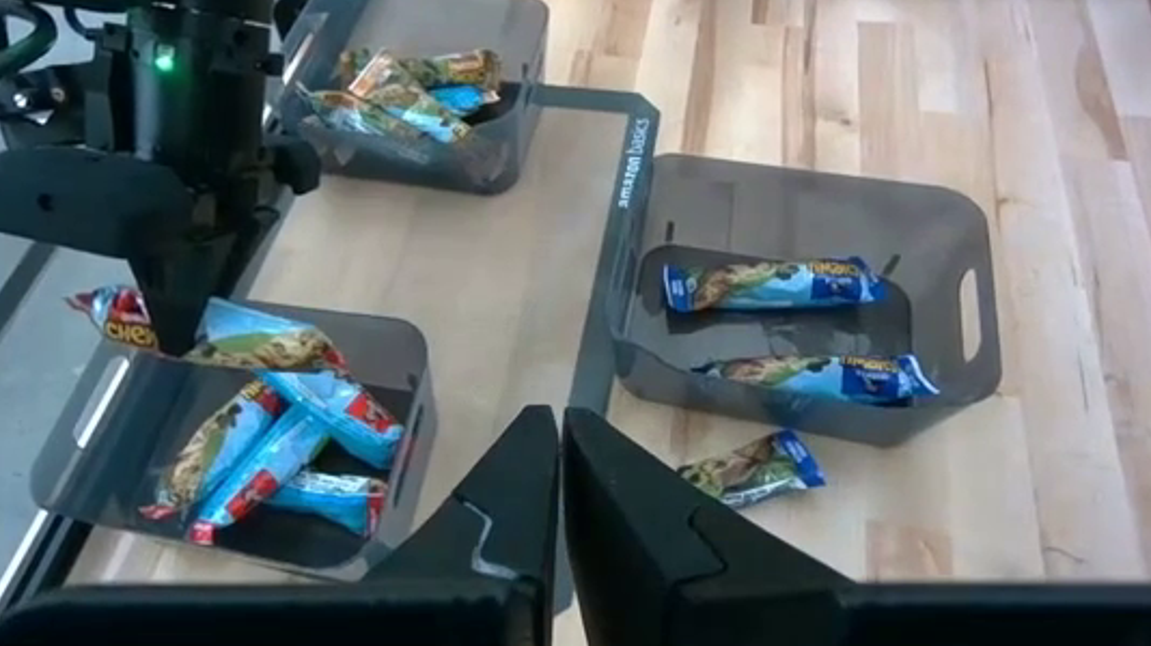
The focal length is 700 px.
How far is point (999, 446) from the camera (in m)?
0.396
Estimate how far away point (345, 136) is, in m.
0.526
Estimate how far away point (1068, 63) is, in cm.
53.9
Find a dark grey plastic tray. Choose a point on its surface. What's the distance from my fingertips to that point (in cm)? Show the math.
Where the fingertips would meet: pixel (557, 436), depth ≈ 11.0 cm
Dark grey plastic tray: pixel (733, 212), depth ≈ 45.3 cm
Ahead = object depth - fingertip depth = 45.3 - 11.0 = 34.3 cm
Right of the fingertips ≈ 14.6 cm
Down from the fingertips ≈ -8.6 cm
Distance = sqrt(ahead^2 + right^2 + down^2) = sqrt(34.3^2 + 14.6^2 + (-8.6)^2) = 38.3 cm
